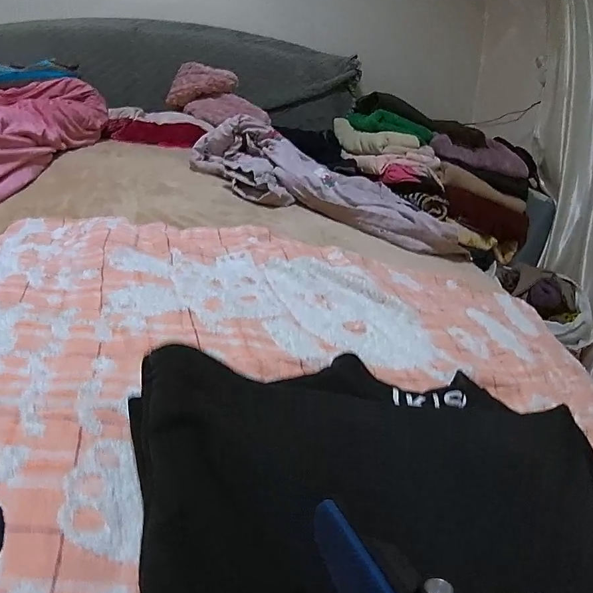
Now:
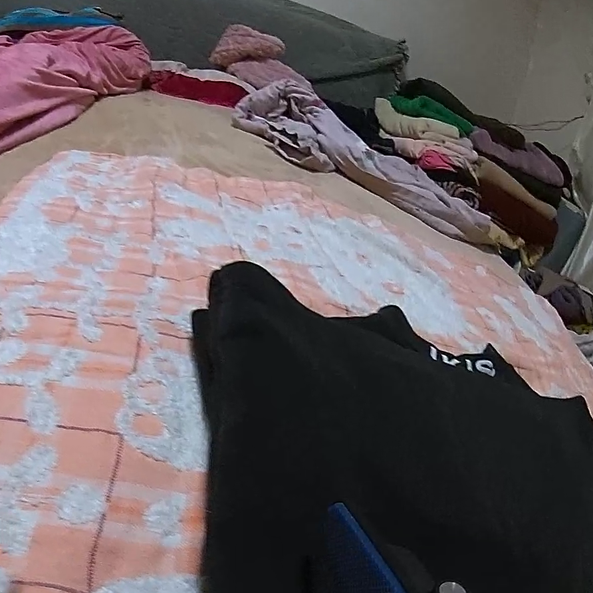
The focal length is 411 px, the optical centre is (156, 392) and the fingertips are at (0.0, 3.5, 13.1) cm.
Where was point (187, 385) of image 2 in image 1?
[128, 475]
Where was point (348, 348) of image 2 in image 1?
[296, 415]
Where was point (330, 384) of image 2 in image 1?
[269, 463]
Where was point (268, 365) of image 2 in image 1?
[198, 456]
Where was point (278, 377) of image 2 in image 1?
[210, 466]
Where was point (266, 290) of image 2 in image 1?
[199, 371]
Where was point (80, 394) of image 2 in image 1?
[24, 494]
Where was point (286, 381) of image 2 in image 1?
[219, 469]
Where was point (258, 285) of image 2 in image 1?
[189, 368]
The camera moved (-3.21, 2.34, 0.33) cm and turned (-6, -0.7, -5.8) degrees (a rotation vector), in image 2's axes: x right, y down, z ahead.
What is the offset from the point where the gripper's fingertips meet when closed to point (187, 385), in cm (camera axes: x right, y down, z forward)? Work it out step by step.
Match in image 1: (128, 475)
Lens distortion: small
Corrected for the turn = (128, 475) rotated by (6, 0.7, 5.8) degrees = (127, 428)
Parallax in x = 127 - 187 = -60 px
Pixels from centre = 127 - 156 = -29 px
Depth = (focal length * move right - pixels from centre * move ahead) / parallax = (411 * (-3.21) - (-29) * 0.33) / (-60) = (-1319.31 - (-9.57)) / (-60) = -1309.74 / (-60) = 21.8 cm
Right of the camera = (x - centre x) * depth / focal length = (187 - 156) * 21.8 / 411 = 1.6 cm
Down from the camera = (y - centre y) * depth / focal length = (385 - 392) * 21.8 / 411 = -0.4 cm
From the fingertips = (right, down, depth) - fingertips = (1.6, -0.4, 21.8) - (0.0, 3.5, 13.1) = (1.6, -3.9, 8.7) cm
Would closing now pinch that exact spot? no
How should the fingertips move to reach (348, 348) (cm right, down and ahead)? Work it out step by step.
Match in image 1: (296, 415)
Lens distortion: too large to triangulate
Depth ≈ 22.5 cm
Right of the camera ≈ 11.5 cm
Down from the camera ≈ -2.7 cm
From the fingertips = (right, down, depth) - fingertips = (11.5, -2.7, 22.5) - (0.0, 3.5, 13.1) = (11.5, -6.2, 9.4) cm
Would closing now pinch that exact spot? no
